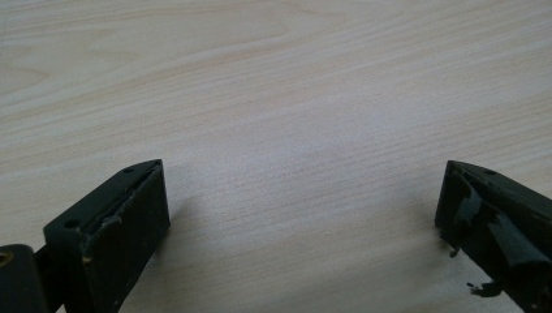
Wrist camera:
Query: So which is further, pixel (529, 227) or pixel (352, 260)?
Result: Pixel (352, 260), I'd say.
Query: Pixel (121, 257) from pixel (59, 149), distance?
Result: I'd say 9.5 centimetres.
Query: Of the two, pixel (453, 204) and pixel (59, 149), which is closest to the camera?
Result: I'd say pixel (453, 204).
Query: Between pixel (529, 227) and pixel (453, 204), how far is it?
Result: Straight line: 2.1 centimetres.
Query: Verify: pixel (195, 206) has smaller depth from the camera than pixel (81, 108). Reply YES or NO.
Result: YES
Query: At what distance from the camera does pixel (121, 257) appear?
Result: Looks like 7.1 centimetres.
